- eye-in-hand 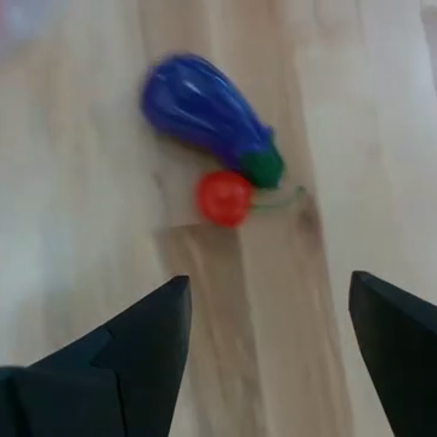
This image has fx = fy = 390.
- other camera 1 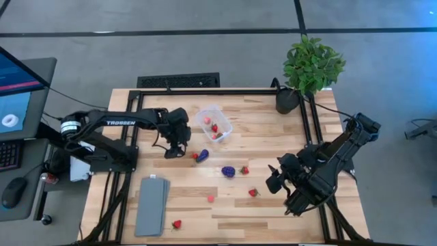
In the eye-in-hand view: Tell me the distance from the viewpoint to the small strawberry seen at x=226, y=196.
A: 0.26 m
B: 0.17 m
B: 0.17 m
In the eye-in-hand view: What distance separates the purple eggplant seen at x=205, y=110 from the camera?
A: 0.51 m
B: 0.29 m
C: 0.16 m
C: 0.16 m
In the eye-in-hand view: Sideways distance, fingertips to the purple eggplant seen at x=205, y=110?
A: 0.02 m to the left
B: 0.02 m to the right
A: 0.02 m to the left
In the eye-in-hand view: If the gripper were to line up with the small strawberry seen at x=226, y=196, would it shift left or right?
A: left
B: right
A: left
